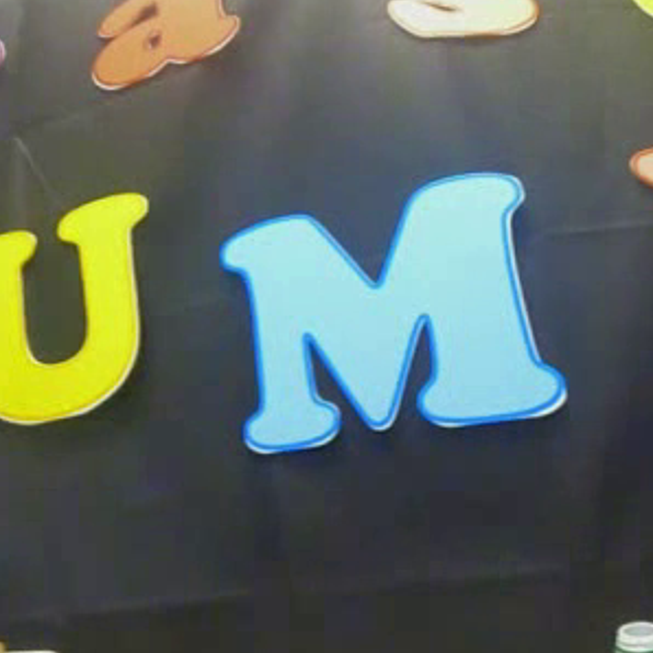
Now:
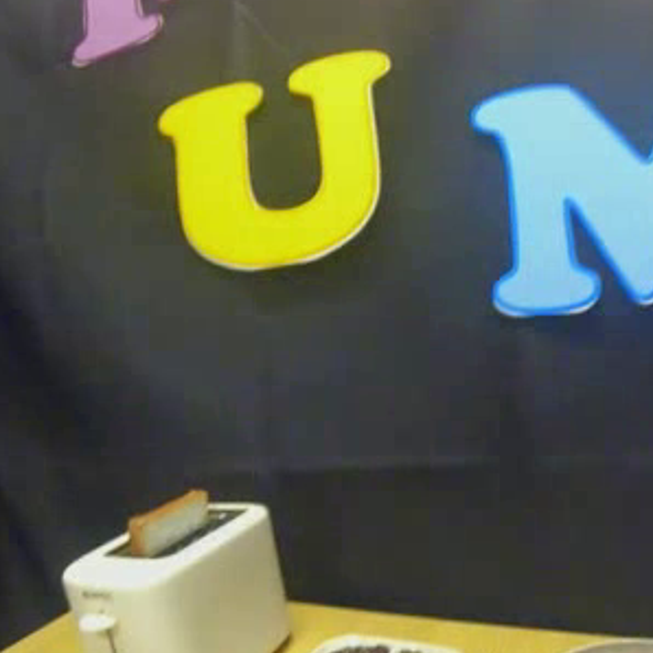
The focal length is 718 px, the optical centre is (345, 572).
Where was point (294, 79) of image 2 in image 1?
[63, 226]
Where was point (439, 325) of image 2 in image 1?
[200, 464]
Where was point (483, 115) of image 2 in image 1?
[230, 252]
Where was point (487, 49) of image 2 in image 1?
[240, 177]
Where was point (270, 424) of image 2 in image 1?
[56, 572]
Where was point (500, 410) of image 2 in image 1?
[256, 541]
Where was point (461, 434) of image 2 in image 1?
[223, 565]
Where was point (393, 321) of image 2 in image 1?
[153, 464]
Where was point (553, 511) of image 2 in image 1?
[316, 628]
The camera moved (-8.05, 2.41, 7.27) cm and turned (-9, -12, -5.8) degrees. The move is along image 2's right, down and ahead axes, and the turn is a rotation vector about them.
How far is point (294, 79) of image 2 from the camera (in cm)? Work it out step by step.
Same point in image 1: (63, 226)
Lens distortion: too large to triangulate
Depth ≈ 62.3 cm
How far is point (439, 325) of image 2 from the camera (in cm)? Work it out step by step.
Same point in image 1: (200, 464)
Lens distortion: too large to triangulate
Depth ≈ 69.1 cm
